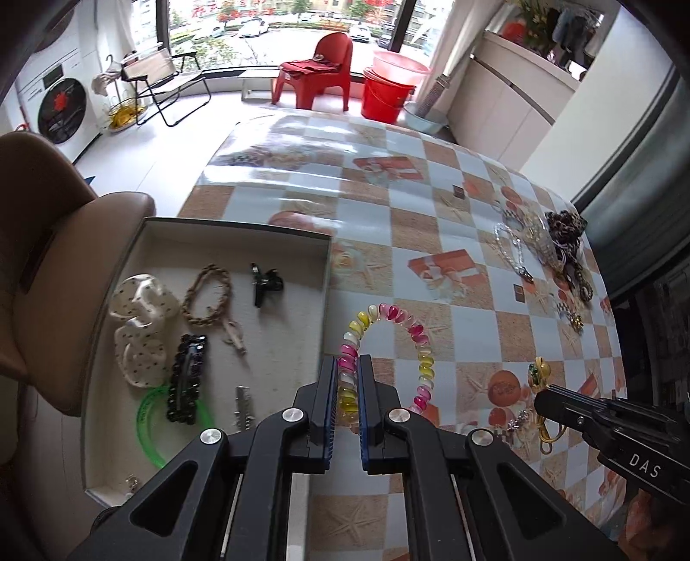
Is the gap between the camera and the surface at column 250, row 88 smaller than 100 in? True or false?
True
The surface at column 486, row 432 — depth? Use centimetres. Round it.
Roughly 7 cm
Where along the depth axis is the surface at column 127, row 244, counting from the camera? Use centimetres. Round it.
Roughly 38 cm
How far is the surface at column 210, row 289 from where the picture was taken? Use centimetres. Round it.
Roughly 23 cm
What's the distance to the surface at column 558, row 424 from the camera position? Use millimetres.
Roughly 234 mm
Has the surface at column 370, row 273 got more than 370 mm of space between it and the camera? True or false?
False
